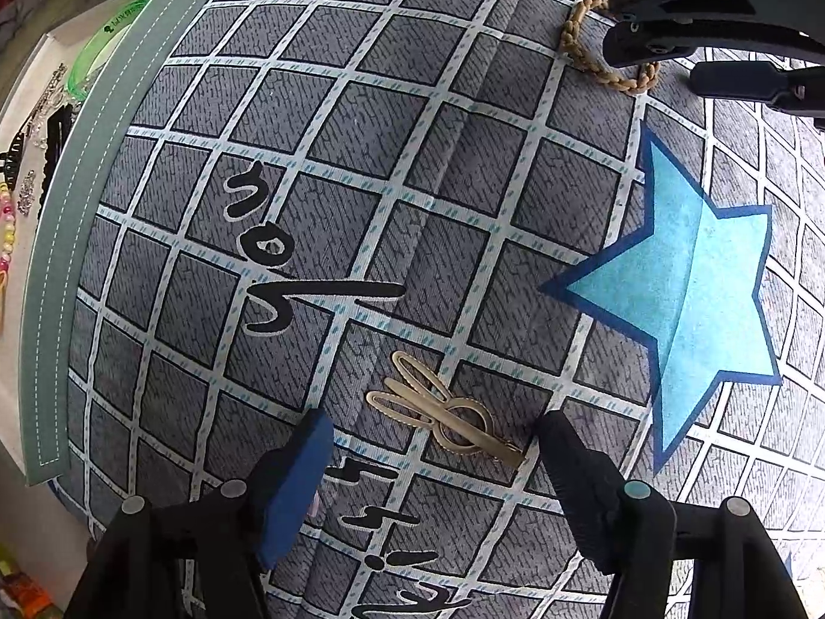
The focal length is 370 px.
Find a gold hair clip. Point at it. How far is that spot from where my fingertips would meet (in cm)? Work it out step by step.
Where the fingertips would meet: at (434, 414), depth ≈ 13.1 cm
Gold hair clip: at (432, 408), depth ≈ 10.6 cm
Ahead = object depth − fingertip depth = 10.6 − 13.1 = -2.5 cm
Right of the fingertips ≈ 0.0 cm
Down from the fingertips ≈ -0.9 cm
Total distance = √(ahead² + right² + down²) = √((-2.5)² + 0.0² + (-0.9)²) = 2.7 cm
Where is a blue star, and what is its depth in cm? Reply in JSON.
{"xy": [679, 283], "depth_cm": 10.5}
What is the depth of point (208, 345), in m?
0.104
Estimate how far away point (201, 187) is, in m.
0.106
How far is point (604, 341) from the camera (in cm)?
10.6
